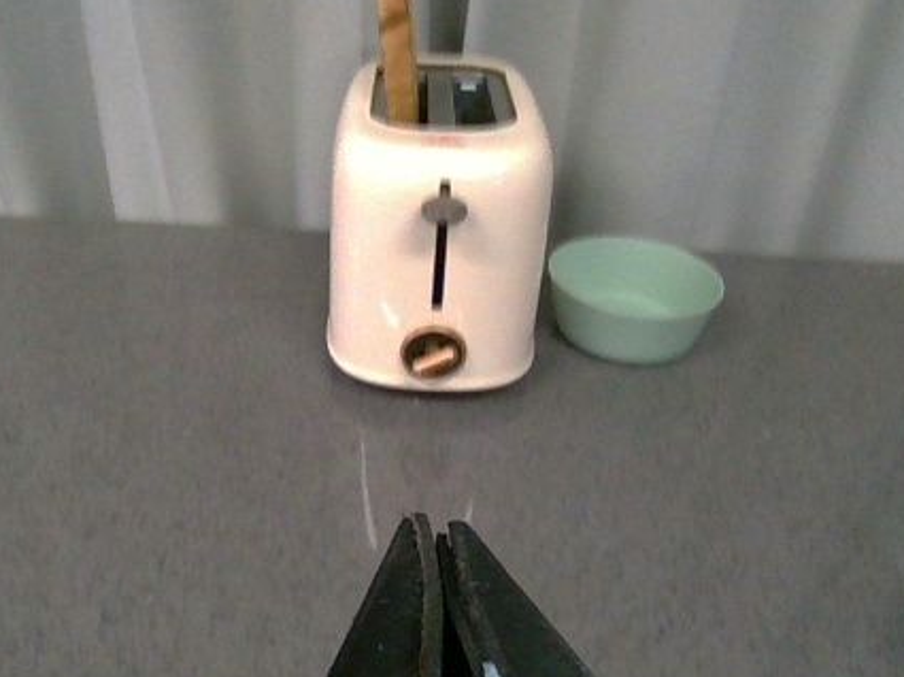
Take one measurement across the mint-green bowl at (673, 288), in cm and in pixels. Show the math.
Real size ≈ 11.4 cm
Edge pixels: (554, 300), (722, 300)
Size in pixels = 722 - 554 = 168 px
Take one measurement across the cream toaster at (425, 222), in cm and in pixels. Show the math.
Real size ≈ 12.2 cm
Edge pixels: (333, 220), (546, 226)
Size in pixels = √((546 - 333)² + (226 - 220)²) = 213 px
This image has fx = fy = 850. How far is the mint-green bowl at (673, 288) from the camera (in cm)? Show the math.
Depth = focal length × real size / size in pixels = 850 × 11.4 / 168 = 57.7 cm
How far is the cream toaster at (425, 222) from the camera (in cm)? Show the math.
Depth = focal length × real size / size in pixels = 850 × 12.2 / 213 = 48.7 cm
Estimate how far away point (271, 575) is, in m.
0.42
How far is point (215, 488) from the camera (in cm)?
47.3
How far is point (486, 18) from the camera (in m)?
0.64
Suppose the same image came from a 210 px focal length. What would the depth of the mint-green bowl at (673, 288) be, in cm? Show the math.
Depth = focal length × real size / size in pixels = 210 × 11.4 / 168 = 14.2 cm
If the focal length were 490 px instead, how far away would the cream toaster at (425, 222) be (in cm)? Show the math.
Depth = focal length × real size / size in pixels = 490 × 12.2 / 213 = 28.1 cm
